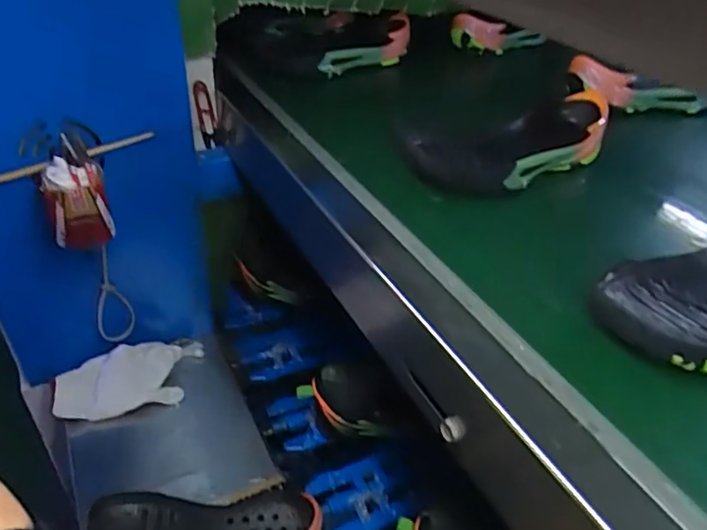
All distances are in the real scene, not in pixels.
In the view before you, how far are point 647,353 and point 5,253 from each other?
0.698 metres

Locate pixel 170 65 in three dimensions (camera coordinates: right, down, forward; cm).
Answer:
(-23.8, -25.9, 72.2)

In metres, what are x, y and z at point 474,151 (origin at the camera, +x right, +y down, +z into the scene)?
(0.121, -0.114, 0.578)

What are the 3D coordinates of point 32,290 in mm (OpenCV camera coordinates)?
(-428, 35, 729)

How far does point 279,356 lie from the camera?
0.902 metres

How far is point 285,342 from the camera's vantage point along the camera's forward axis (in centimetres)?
92.6

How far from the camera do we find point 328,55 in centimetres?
76.9

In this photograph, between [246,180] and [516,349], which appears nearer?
[516,349]

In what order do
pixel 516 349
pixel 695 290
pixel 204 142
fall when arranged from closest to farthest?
pixel 516 349 < pixel 695 290 < pixel 204 142

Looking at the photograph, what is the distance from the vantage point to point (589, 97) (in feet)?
2.061

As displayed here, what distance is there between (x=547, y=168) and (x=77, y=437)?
68.6 centimetres

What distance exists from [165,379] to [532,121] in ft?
1.922

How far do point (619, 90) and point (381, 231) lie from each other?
42.4 cm

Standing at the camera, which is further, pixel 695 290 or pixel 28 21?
pixel 28 21

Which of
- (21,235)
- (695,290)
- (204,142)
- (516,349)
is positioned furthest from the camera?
(204,142)

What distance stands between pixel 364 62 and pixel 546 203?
37.9 centimetres

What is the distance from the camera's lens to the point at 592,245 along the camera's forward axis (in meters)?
0.577

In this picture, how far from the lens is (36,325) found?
2.491 ft

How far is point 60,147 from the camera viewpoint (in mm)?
632

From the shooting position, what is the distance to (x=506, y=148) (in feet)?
1.882

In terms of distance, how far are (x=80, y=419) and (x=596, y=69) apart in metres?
0.806

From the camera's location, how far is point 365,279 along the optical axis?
50.7 centimetres

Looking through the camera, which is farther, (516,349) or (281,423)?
(281,423)
